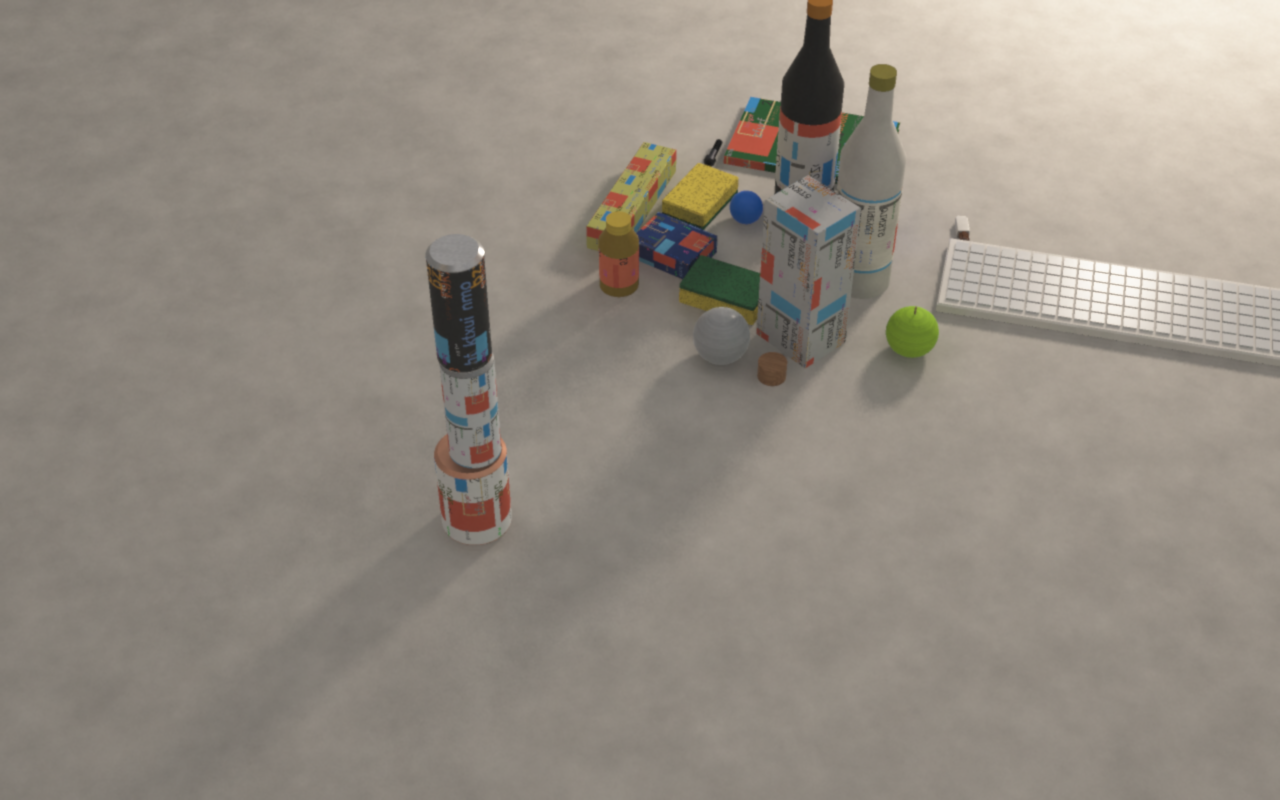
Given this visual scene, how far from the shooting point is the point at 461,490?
1735 mm

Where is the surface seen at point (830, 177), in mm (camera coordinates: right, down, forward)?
(240, -280, 2153)

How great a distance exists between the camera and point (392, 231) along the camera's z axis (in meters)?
2.173

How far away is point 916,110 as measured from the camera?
236.3 cm

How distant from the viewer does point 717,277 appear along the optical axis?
2.063 metres

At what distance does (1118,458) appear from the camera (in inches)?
74.39

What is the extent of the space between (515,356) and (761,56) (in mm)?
709

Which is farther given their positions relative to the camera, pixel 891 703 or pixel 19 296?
pixel 19 296

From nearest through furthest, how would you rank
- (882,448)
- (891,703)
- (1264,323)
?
1. (891,703)
2. (882,448)
3. (1264,323)

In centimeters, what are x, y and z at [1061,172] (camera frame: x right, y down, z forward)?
(55.7, -30.1, 226.2)

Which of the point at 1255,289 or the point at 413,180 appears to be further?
the point at 413,180

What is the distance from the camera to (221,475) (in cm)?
187.0

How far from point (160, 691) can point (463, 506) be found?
346 millimetres

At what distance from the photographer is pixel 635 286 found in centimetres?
208.4

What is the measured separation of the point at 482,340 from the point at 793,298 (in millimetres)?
467

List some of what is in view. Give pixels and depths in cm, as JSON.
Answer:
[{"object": "cylinder", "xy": [772, 369], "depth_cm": 195.8}, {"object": "sponge", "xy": [721, 287], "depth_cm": 205.0}]

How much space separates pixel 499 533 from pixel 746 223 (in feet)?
1.944

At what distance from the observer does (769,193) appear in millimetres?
2229
